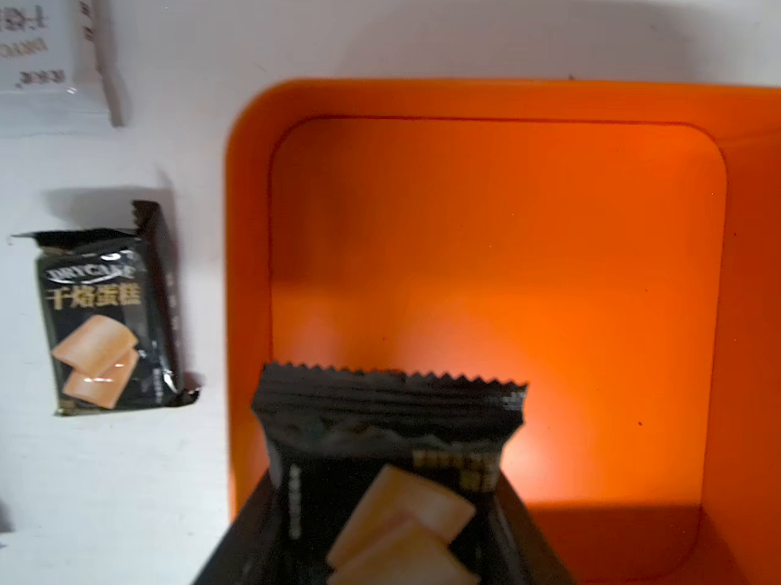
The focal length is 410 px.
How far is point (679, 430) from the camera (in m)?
0.175
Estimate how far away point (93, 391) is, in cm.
15.0
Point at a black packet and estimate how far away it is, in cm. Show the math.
Pixel: (103, 270)
Edges: (96, 228), (130, 410)
Size in pixels = sqrt((130 - 96)^2 + (410 - 228)^2) = 185 px
True size: about 6.3 cm
Depth = focal length * true size / size in pixels = 410 * 6.3 / 185 = 14.0 cm
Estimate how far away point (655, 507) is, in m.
0.178
